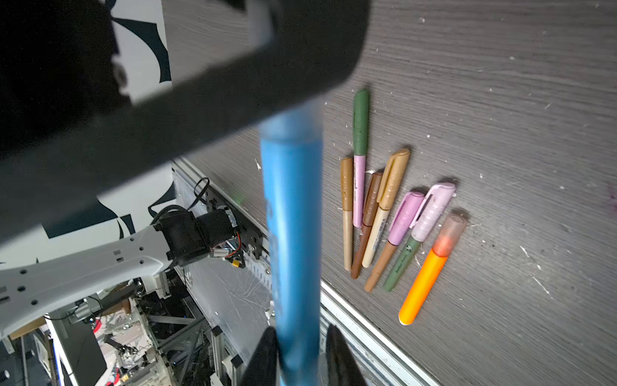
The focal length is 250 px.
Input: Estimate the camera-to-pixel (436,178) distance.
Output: In camera coordinates, pixel (436,178) has a depth of 22 cm.
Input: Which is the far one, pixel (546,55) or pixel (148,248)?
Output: Out of pixel (546,55) and pixel (148,248), the one further from the camera is pixel (148,248).
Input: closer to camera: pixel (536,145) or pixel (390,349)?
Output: Measured from the camera, the closer of pixel (536,145) and pixel (390,349) is pixel (536,145).
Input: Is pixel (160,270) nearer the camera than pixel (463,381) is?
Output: No
